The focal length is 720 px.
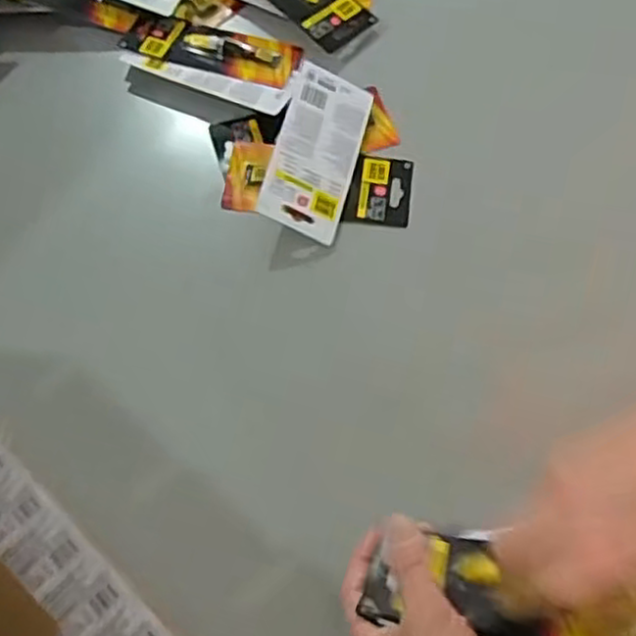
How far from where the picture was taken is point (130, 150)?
0.65 metres

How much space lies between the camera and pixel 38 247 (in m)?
0.64

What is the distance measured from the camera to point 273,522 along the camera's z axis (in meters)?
0.51

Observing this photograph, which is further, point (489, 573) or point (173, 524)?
point (173, 524)

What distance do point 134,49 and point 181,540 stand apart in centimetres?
43.1

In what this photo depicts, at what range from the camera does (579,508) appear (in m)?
0.33

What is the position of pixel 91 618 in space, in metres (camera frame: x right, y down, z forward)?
(-0.131, 0.175, 0.420)

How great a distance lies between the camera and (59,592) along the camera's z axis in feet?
1.40

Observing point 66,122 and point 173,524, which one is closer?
point 173,524

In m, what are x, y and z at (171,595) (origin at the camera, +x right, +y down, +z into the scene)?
(-0.095, 0.180, 0.470)

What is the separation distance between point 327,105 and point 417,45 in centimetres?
13.5

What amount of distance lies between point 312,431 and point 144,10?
414 mm

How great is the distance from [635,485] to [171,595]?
0.30 meters

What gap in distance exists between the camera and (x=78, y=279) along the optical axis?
639 millimetres

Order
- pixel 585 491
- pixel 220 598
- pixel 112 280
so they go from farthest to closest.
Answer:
pixel 112 280 → pixel 220 598 → pixel 585 491

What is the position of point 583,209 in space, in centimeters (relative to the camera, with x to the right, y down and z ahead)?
(24.9, -10.2, 66.9)

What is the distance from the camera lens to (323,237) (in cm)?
57.6

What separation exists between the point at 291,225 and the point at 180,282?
0.13 meters

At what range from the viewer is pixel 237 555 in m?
0.49

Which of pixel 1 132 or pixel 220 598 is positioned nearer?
pixel 220 598

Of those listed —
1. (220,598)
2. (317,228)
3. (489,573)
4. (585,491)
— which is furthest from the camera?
(317,228)

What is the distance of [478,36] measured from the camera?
0.69 metres

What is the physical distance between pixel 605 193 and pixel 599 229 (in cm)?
3.4
